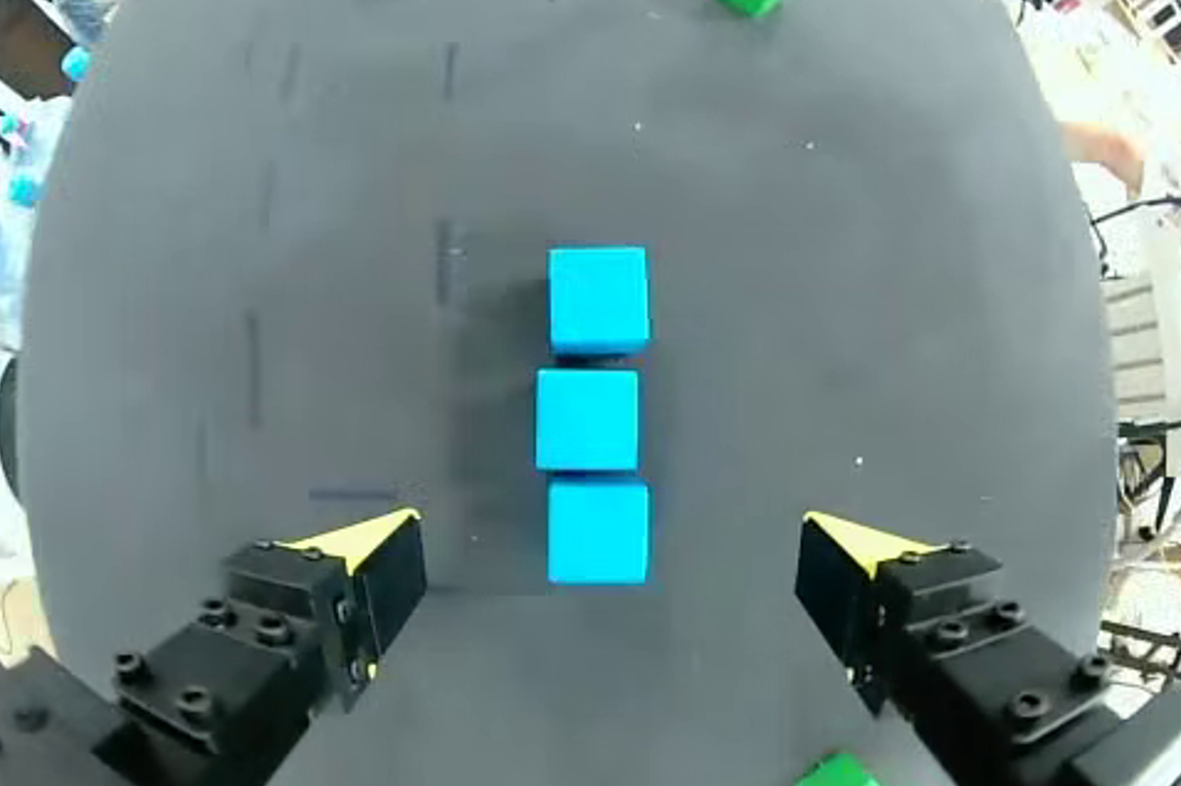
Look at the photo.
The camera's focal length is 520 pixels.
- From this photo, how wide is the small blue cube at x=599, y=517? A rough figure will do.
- ~3 centimeters
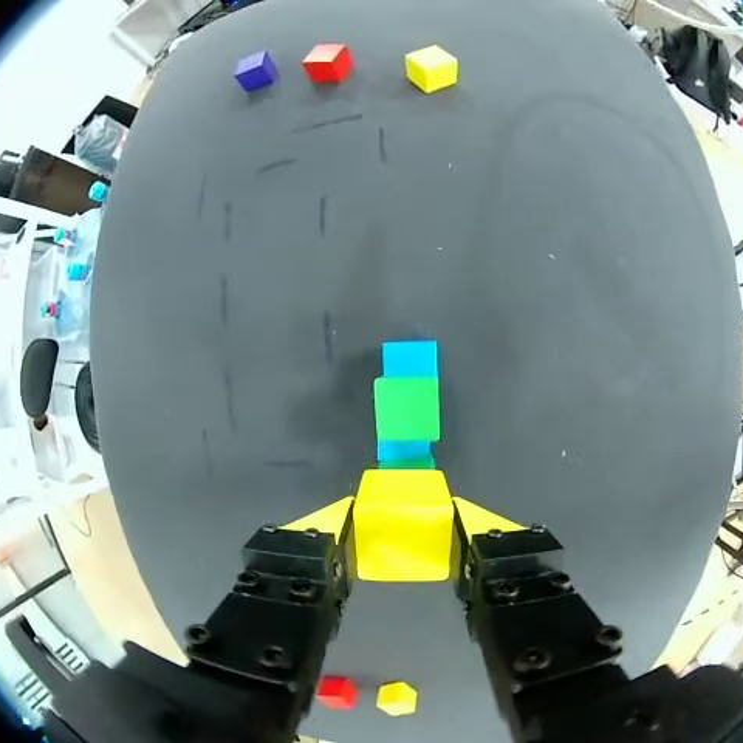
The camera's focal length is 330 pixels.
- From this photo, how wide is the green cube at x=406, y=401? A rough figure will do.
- ~3 centimeters
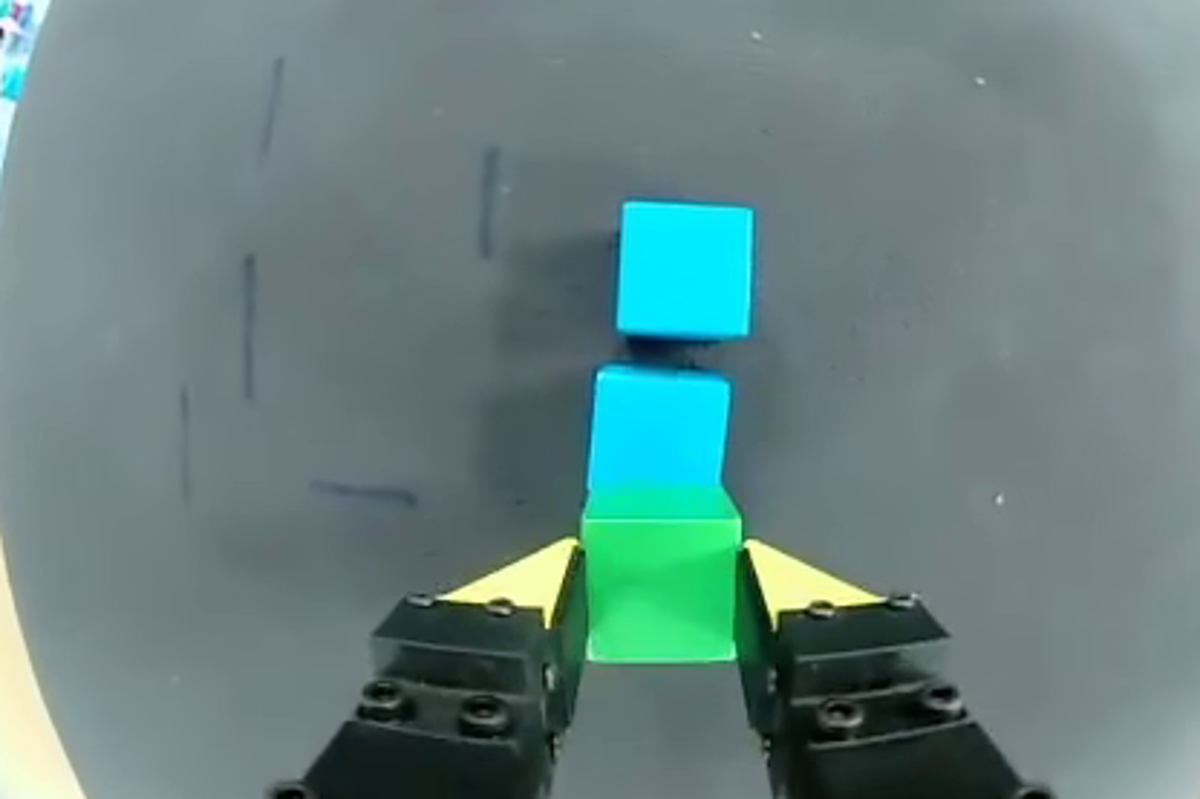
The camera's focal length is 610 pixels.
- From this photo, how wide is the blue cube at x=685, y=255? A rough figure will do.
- ~3 centimeters
